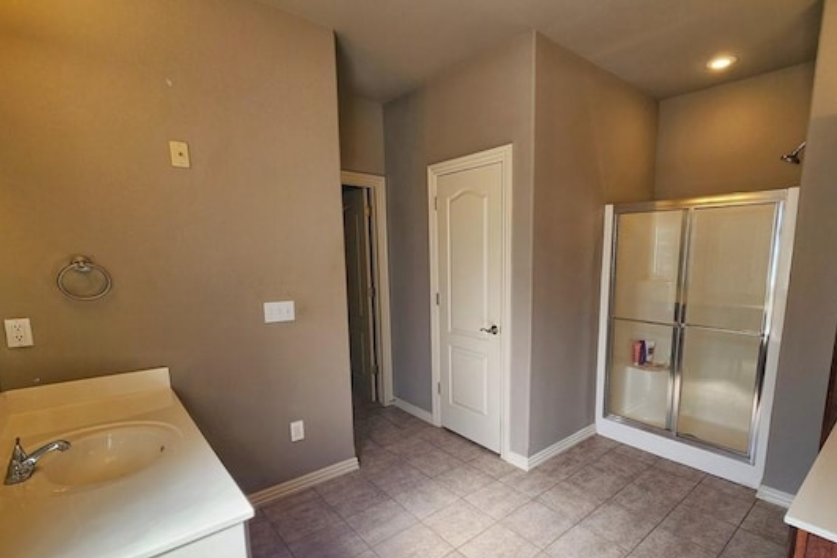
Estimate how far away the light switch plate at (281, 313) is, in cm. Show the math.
Edges: (262, 311), (295, 311)
True span ≈ 18.3 cm
Span in the image = 295 - 262 = 33 px
Focal length ≈ 410 px
Depth = focal length * true span / span in the image = 410 * 18.3 / 33 = 227.4 cm
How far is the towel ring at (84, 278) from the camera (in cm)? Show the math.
Edges: (55, 278), (112, 278)
True span ≈ 24.3 cm
Span in the image = 112 - 55 = 57 px
Depth = focal length * true span / span in the image = 410 * 24.3 / 57 = 174.8 cm
